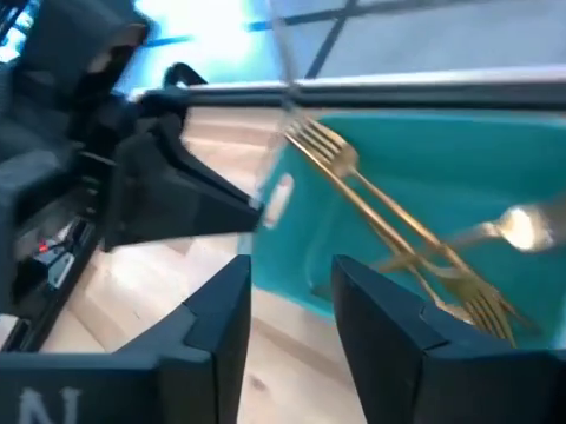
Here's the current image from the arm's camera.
Using column numbers that increase to the right, is the column of the utensil seen at column 539, row 225 the bigger number compared with the gold fork seen at column 327, row 148?
yes
Would you disagree or agree that, from the camera's view, the utensil seen at column 539, row 225 is not on the gripper's left?
agree
